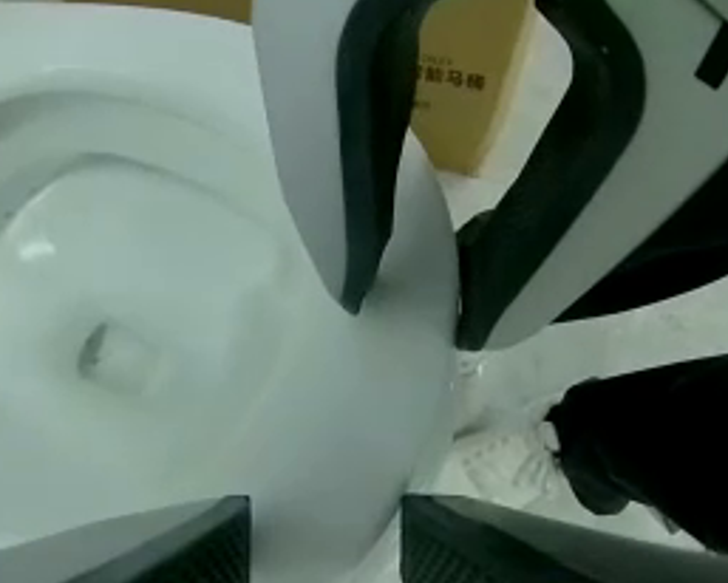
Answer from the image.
For the spot at [403, 417] versus the spot at [341, 74], the deeper object is the spot at [403, 417].
The nearer to the camera, of the spot at [383, 41] and the spot at [429, 236], is the spot at [383, 41].
Ranking the spot at [542, 318] and the spot at [307, 89] by depth, the farther comes out as the spot at [542, 318].
Relative to the camera, the spot at [593, 261] sits at a depth of 9.6 cm.
